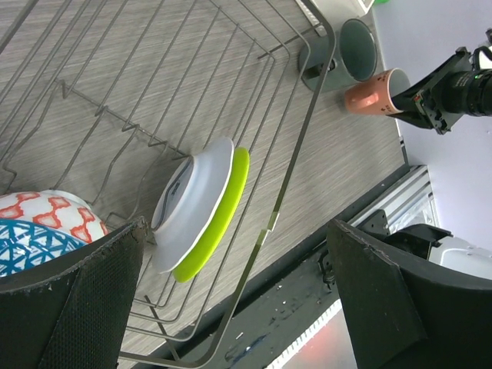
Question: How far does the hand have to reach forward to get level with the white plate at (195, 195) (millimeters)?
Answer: 78 mm

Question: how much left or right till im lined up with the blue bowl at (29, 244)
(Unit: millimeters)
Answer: 132 mm left

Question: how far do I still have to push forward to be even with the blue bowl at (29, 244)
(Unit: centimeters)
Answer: 1.1 cm

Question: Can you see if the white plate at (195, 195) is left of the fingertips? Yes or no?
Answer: Yes

